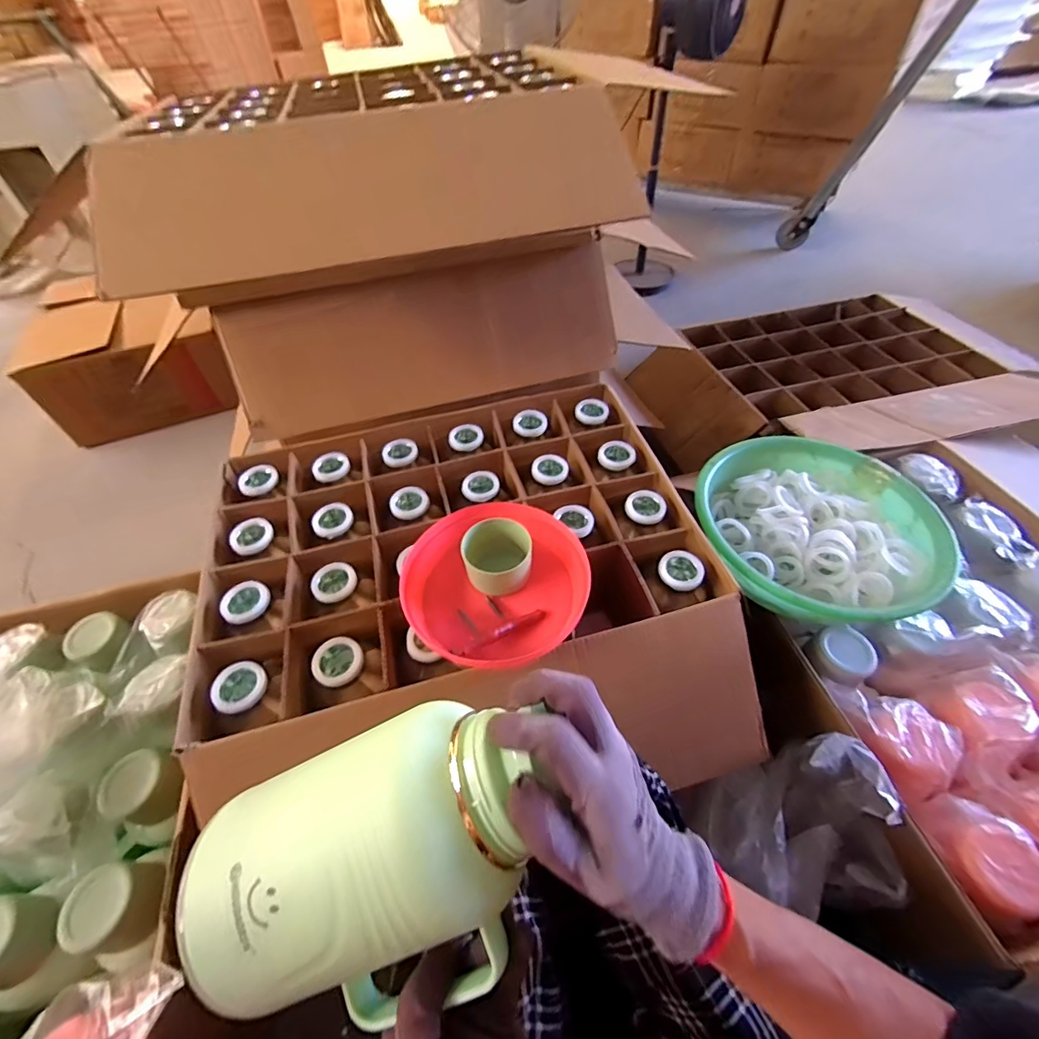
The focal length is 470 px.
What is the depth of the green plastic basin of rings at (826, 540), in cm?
74.6
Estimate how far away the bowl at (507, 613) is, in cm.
60.2
